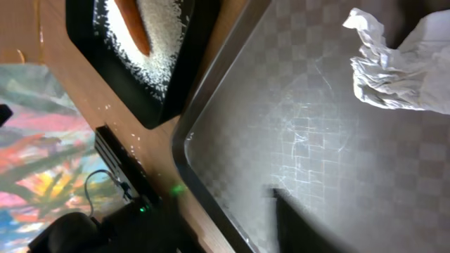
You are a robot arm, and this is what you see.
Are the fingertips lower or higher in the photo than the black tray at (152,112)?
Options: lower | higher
lower
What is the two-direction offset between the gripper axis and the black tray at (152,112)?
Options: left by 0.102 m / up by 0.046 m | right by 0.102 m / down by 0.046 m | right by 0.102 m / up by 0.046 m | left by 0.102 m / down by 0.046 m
left by 0.102 m / down by 0.046 m
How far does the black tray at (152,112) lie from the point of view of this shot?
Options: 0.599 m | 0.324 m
0.324 m
